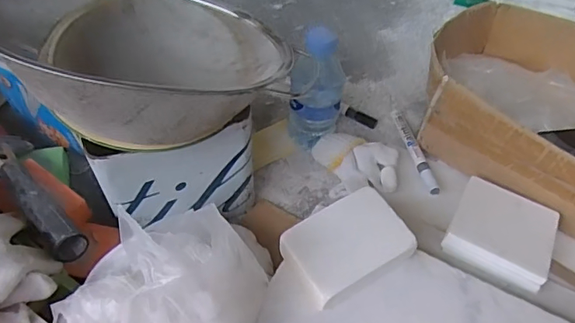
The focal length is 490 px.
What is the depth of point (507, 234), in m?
0.506
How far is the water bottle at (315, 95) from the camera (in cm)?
57.0
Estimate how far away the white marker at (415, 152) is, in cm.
61.0
